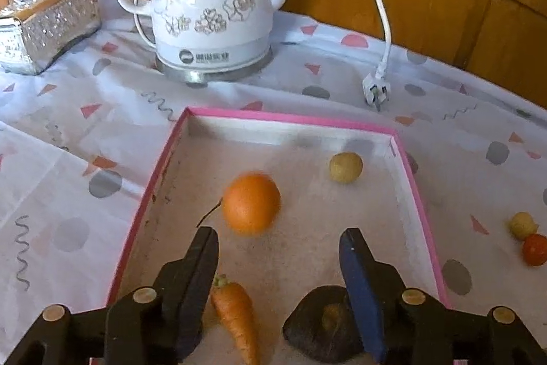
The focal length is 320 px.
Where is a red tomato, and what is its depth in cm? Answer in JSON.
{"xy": [537, 249], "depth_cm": 19.9}
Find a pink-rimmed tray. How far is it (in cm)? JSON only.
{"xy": [375, 212], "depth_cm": 23.3}
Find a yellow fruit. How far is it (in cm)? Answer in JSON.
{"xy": [523, 225], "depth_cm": 22.1}
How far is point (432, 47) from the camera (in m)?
0.414
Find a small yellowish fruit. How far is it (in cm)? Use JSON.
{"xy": [346, 167], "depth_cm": 23.9}
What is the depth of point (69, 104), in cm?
30.7
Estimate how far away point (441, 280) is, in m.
0.164
